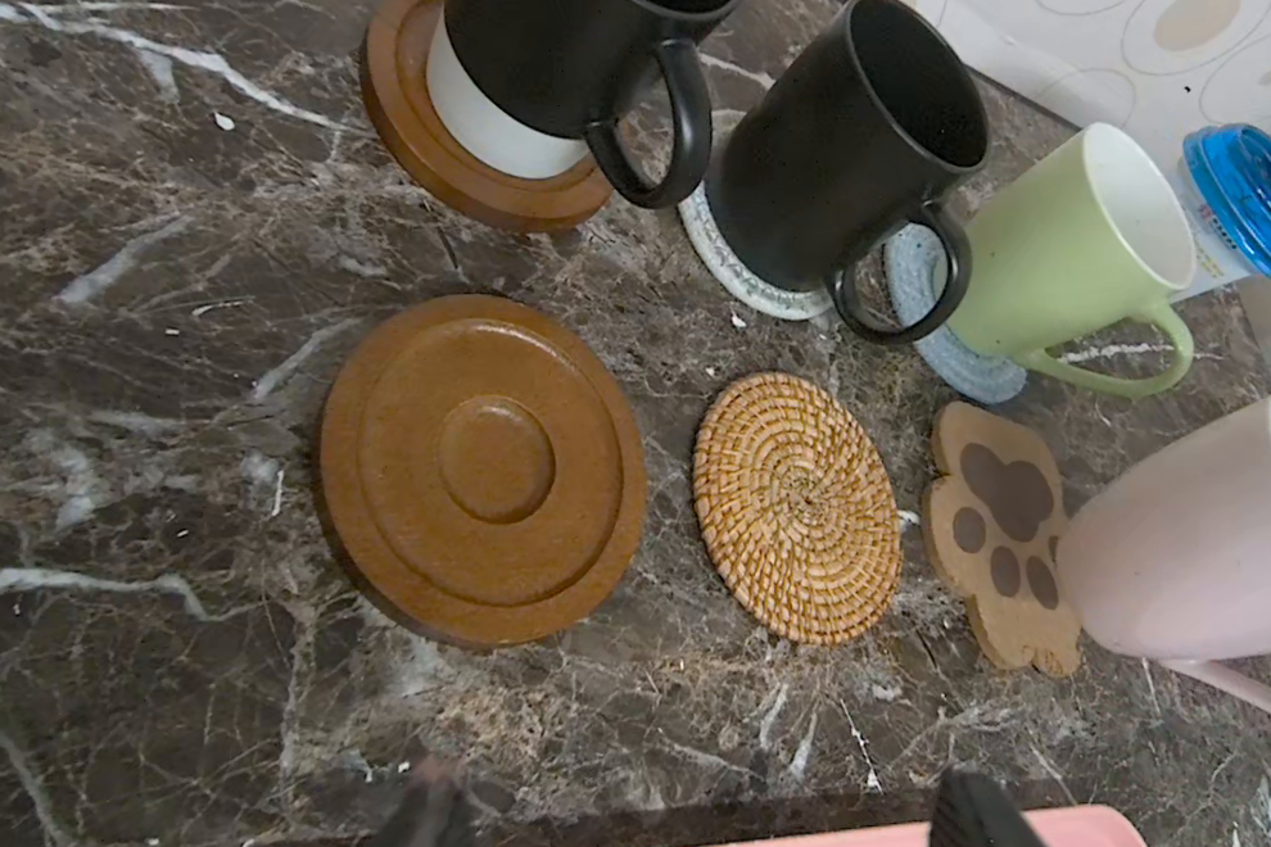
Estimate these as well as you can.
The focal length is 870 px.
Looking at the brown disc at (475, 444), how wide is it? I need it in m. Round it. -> 0.11
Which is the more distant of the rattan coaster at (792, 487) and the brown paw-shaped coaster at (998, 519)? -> brown paw-shaped coaster
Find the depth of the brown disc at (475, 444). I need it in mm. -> 281
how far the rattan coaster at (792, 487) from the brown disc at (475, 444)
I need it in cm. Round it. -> 13
